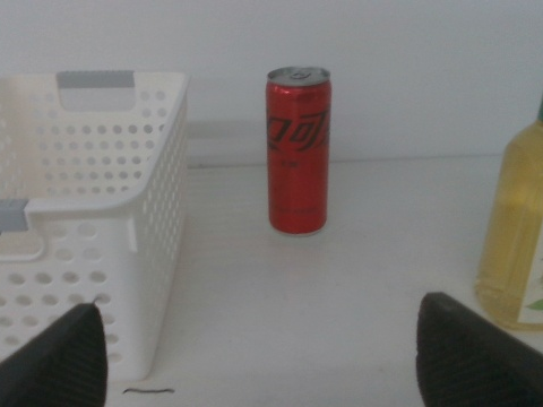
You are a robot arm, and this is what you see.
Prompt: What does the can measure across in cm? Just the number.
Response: 5.3

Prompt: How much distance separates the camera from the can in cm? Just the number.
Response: 43.7

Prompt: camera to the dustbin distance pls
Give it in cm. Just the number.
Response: 49.4

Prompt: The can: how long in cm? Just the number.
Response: 15.2

